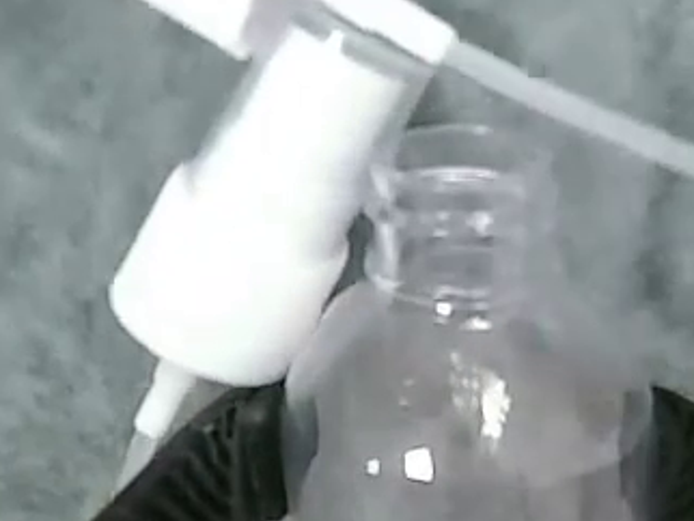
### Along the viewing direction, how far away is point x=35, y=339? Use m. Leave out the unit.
0.147

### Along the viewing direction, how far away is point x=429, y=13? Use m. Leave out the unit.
0.122

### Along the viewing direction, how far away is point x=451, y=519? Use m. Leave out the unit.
0.111

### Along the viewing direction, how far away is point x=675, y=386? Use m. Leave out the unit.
0.137

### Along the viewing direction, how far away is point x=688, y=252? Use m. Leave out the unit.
0.130

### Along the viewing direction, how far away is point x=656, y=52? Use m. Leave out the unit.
0.122

